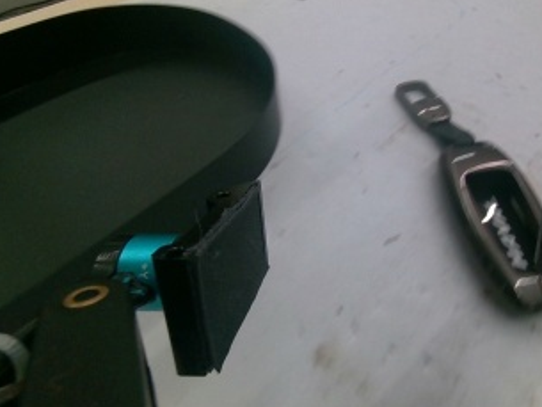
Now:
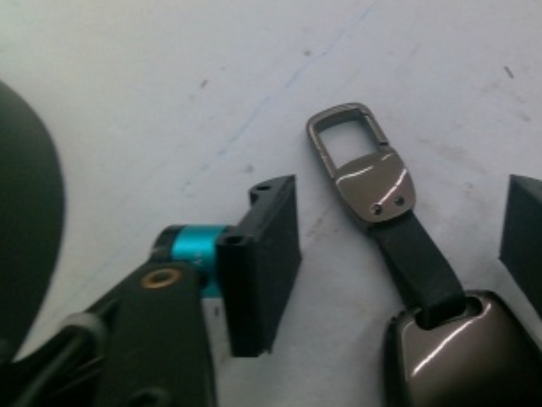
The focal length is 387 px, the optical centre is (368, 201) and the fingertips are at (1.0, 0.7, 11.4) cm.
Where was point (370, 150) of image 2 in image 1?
[427, 102]
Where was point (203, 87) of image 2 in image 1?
[341, 72]
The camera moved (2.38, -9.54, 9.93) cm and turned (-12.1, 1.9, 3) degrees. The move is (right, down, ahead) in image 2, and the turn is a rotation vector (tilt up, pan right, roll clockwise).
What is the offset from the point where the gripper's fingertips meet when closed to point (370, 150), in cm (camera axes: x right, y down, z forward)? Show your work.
In image 1: (427, 102)
Lens distortion: small
Corrected for the turn = (427, 102) rotated by (12.1, -1.9, -3) degrees = (410, 6)
Shift in y = 6 - 150 = -144 px
Pixels from centre = 6 - 201 = -195 px
Depth = (focal length * move down - pixels from centre * move ahead) / shift = (387 * (-9.54) - (-195) * 9.93) / (-144) = (-3691.98 - (-1936.35)) / (-144) = -1755.63 / (-144) = 12.2 cm
Right of the camera = (x - centre x) * depth / focal length = (370 - 368) * 12.2 / 387 = 0.1 cm
Down from the camera = (y - centre y) * depth / focal length = (150 - 201) * 12.2 / 387 = -1.6 cm
Offset = (right, down, depth) - fingertips = (0.1, -1.6, 12.2) - (1.0, 0.7, 11.4) = (-0.9, -2.3, 0.8) cm
Would the fingertips close on that exact spot? no
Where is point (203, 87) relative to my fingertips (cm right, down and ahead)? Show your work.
In image 1: (341, 72)
Lens distortion: small
Corrected for the turn = (341, 72) rotated by (12.1, -1.9, -3) degrees = (315, -26)
Shift in y = -26 - 87 = -113 px
Pixels from centre = -26 - 201 = -227 px
Depth = (focal length * move down - pixels from centre * move ahead) / shift = (387 * (-9.54) - (-227) * 9.93) / (-113) = (-3691.98 - (-2254.11)) / (-113) = -1437.87 / (-113) = 12.7 cm
Right of the camera = (x - centre x) * depth / focal length = (203 - 368) * 12.7 / 387 = -5.4 cm
Down from the camera = (y - centre y) * depth / focal length = (87 - 201) * 12.7 / 387 = -3.7 cm
Offset = (right, down, depth) - fingertips = (-5.4, -3.7, 12.7) - (1.0, 0.7, 11.4) = (-6.4, -4.4, 1.3) cm
Would the fingertips close on that exact spot? no
